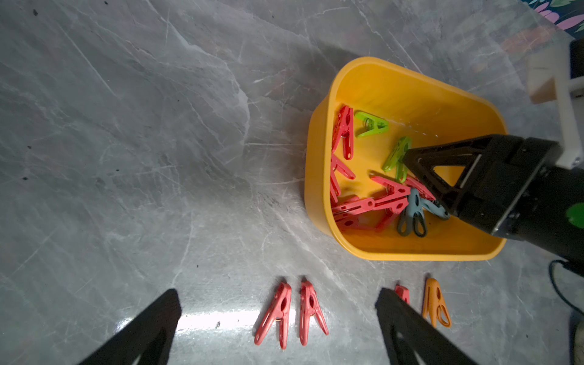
**If the picture were rotated 90 degrees clockwise, would the orange plastic clothespin near (435, 304) appear above or below the red clothespin near (311, 309)?**
below

**Suppose wrapping paper unrolled sideways across the frame reached the red clothespin near (311, 309) first and the orange plastic clothespin near (435, 304) second. Which edge, left or right, did it start at?**
left

**Which image half, left or right, should the arm drop a lid in so it shares a side with the green clothespin near (394, 161)?**
right

